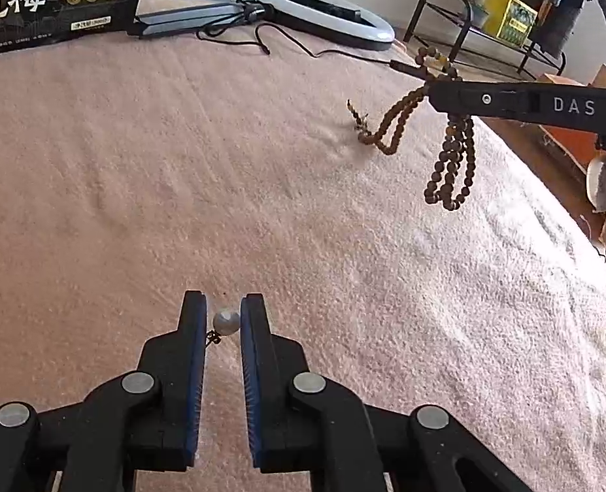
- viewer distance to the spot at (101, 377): 15 cm.
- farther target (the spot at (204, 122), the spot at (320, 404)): The spot at (204, 122).
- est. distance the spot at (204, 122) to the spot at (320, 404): 26 cm.
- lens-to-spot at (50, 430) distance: 6 cm.
